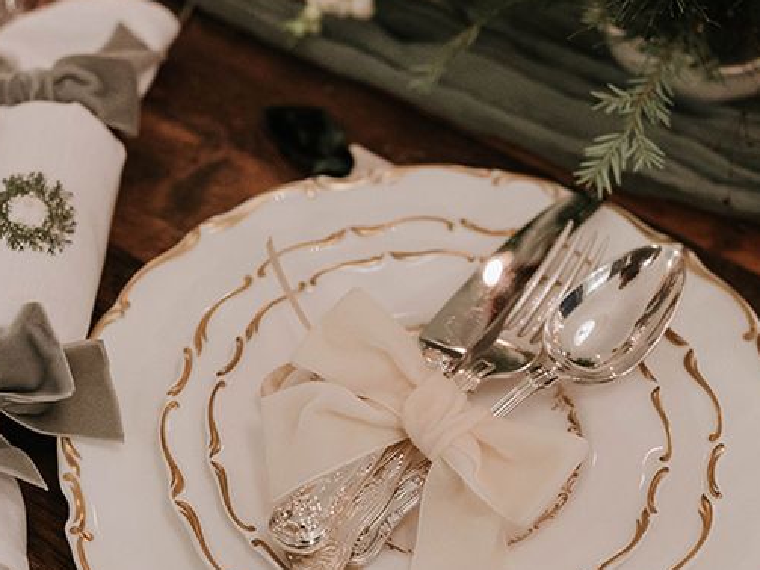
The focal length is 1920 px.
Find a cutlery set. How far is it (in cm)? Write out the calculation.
Pixel: (487, 342)
Edges: (287, 560), (677, 245)
Size in pixels = √((677 - 287)² + (560 - 245)²) = 501 px
Actual size ≈ 18.7 cm
Distance from the camera = focal length · actual size / size in pixels = 1920 · 18.7 / 501 = 71.7 cm
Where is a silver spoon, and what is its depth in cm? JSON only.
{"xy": [565, 353], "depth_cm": 70.7}
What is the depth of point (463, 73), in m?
0.86
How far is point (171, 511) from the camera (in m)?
0.68
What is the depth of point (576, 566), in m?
0.66
